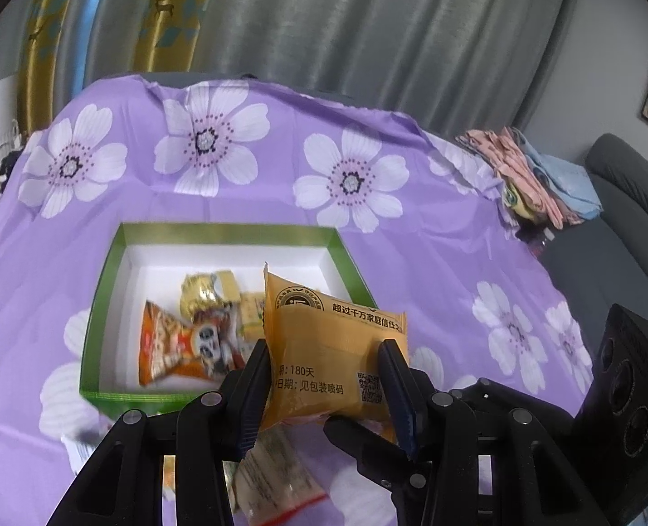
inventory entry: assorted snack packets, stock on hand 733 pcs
1. Distance of the point at (254, 316) from the lens (centimeters)?
Looks like 28.7 cm.
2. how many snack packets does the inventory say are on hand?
the inventory lists 733 pcs.
3. If I'm looking through this camera, how far away is the orange-red snack bag at (181, 345) (centimeters)?
21.1 cm or so.
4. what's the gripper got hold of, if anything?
it's holding an orange-yellow packet with dark printing on it.
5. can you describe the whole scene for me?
a table is covered with a purple cloth with big white flowers, and on it sits an open green-rimmed box with a few wrapped snacks inside. a black gripper holds a yellowish packet in front of the box, with more packets lying below. behind are grey curtains, a dark sofa and a small pile of folded fabric.
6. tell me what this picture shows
a black robot gripper is holding a small packet over a table with a purple flowered cloth and an open box of snacks.
